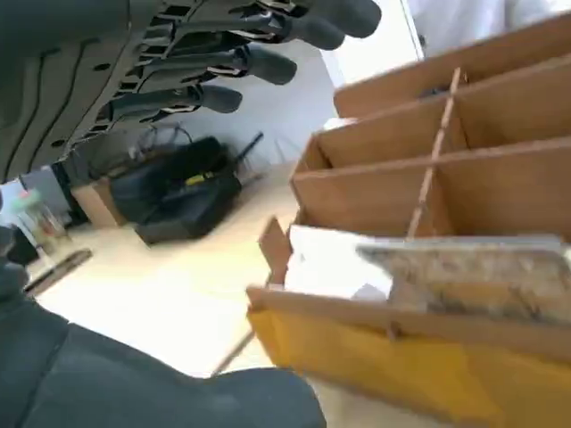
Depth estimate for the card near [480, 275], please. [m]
0.118 m, roughly.
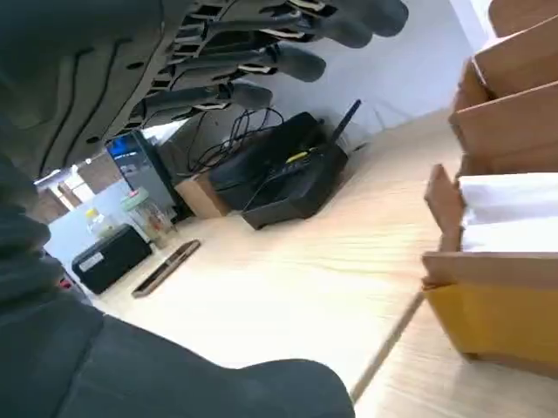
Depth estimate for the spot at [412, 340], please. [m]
0.223 m, roughly.
